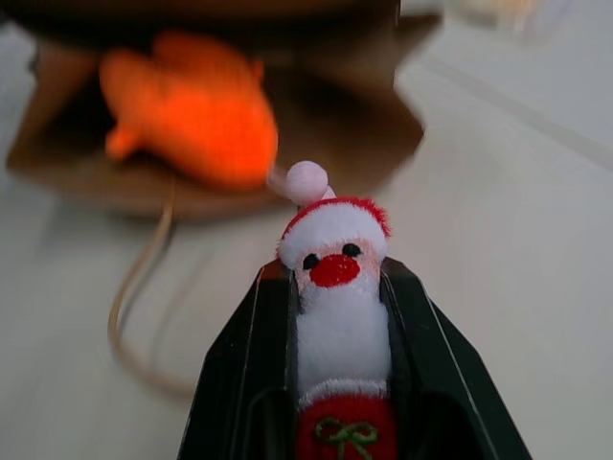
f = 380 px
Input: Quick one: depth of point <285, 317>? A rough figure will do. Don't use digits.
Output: Seven centimetres
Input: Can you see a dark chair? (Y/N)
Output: N
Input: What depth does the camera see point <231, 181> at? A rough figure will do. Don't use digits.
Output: Eighteen centimetres
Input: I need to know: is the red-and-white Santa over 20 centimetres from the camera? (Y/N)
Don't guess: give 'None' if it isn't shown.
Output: N
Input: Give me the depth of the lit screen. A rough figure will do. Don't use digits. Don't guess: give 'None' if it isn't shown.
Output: None
